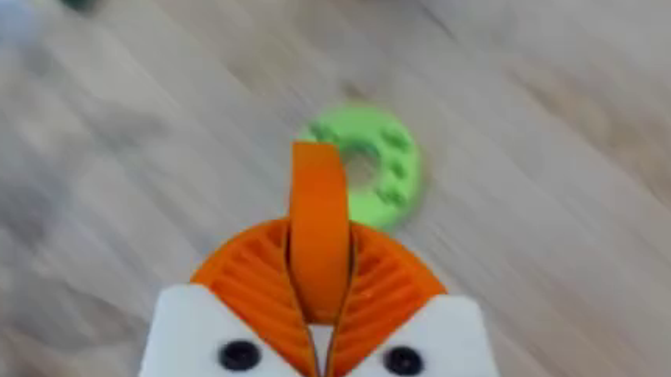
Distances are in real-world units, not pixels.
* **line length the point at (7, 327) to the point at (470, 126):** 37 cm
* **distance the point at (358, 116) to the point at (87, 321):** 25 cm
* **the point at (475, 292) depth (from camera):** 39 cm
* **depth at the point at (358, 116):** 41 cm
* **the point at (7, 327) camera range:** 41 cm
* **camera depth of the point at (87, 321):** 41 cm
* **the point at (64, 284) camera distance:** 42 cm
